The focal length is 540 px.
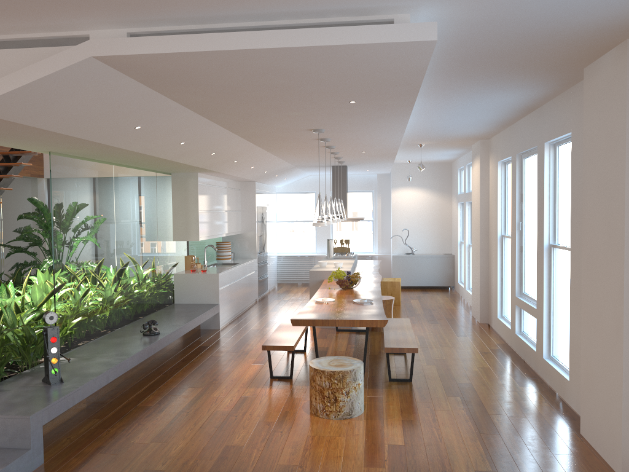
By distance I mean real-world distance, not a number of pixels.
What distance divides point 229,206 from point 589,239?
21.6ft

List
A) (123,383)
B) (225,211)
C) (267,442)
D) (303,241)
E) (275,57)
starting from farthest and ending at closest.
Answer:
(303,241) → (225,211) → (123,383) → (267,442) → (275,57)

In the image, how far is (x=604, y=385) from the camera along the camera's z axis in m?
3.65

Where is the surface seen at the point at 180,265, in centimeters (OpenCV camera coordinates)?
(-202, 44, 824)

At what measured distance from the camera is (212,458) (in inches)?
148

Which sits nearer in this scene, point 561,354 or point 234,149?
point 561,354

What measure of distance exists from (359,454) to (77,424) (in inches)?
90.1

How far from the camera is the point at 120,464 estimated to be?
368cm

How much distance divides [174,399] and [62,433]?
100 centimetres

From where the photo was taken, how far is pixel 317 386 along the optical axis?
14.7ft

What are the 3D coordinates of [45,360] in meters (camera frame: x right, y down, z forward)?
(-2.12, 0.98, 4.28)

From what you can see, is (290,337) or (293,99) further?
(290,337)

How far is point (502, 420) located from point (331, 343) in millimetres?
2916

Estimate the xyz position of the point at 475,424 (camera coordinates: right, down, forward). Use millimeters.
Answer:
(1265, 1482, 4289)

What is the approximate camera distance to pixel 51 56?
291 centimetres

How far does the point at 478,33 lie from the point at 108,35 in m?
2.09

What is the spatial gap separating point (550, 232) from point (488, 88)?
165cm

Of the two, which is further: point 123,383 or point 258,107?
point 123,383

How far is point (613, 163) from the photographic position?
3.49 metres

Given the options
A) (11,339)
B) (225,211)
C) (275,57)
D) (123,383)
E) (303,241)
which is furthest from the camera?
(303,241)

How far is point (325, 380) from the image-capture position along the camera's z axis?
4.42 meters

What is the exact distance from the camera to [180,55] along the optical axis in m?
2.89

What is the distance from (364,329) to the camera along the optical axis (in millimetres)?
7793
